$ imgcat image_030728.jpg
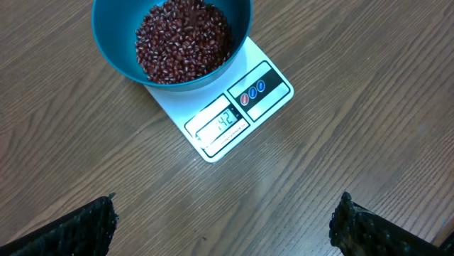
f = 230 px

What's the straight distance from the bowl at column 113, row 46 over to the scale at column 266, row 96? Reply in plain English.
Just about 19.1 cm.
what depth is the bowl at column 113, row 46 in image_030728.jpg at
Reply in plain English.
The camera is 25.4 cm from the bowl at column 113, row 46 in image_030728.jpg.
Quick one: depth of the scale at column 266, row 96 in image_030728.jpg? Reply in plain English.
It's roughly 30.6 cm from the lens.
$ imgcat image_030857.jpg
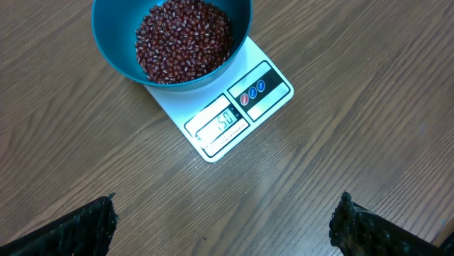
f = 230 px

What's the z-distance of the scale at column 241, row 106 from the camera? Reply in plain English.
About 30.2 cm.
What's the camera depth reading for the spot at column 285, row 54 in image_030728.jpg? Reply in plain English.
I'd estimate 33.4 cm.
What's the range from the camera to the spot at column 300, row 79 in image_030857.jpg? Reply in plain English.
Estimated at 32.7 cm.
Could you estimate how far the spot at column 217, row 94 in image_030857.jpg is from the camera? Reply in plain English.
That's 30.2 cm.
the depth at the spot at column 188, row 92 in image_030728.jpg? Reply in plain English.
30.2 cm.
